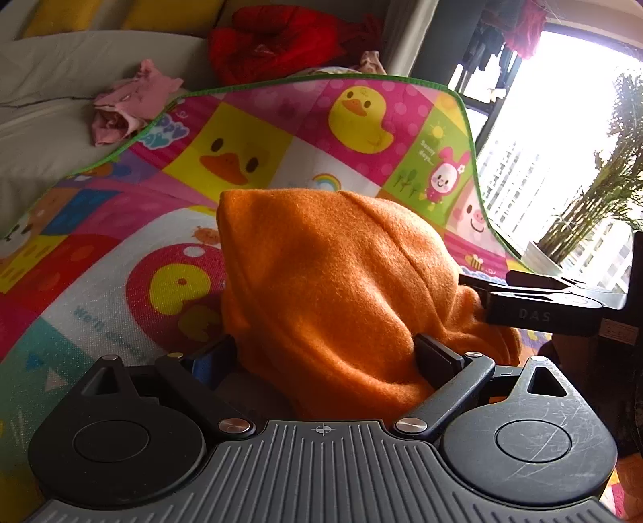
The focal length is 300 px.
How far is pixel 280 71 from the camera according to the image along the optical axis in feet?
2.428

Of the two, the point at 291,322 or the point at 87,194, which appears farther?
the point at 87,194

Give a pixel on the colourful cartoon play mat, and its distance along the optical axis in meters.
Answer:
(256, 141), 0.522 meters

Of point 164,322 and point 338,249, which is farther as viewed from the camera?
point 164,322

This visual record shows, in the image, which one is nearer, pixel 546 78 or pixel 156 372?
pixel 156 372

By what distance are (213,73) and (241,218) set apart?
0.984 meters

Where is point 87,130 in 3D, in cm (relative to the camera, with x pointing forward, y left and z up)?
(49.2, 55.6, 31.9)

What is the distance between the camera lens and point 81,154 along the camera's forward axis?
43.2cm

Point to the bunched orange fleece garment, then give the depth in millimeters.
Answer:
(334, 289), 117 millimeters

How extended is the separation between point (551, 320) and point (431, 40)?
3.582 feet

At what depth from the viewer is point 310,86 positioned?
0.478 meters

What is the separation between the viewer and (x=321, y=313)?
0.116m

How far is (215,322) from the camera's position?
0.616 feet

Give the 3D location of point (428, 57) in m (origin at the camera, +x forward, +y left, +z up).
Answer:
(0.850, -0.387, 0.753)

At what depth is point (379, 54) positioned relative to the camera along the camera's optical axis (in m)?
0.793

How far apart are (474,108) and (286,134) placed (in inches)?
114.68

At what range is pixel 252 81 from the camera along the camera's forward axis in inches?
29.26

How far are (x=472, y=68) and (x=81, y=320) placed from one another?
2.961m

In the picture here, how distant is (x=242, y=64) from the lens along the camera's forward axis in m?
0.737

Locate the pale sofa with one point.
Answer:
[39,72]
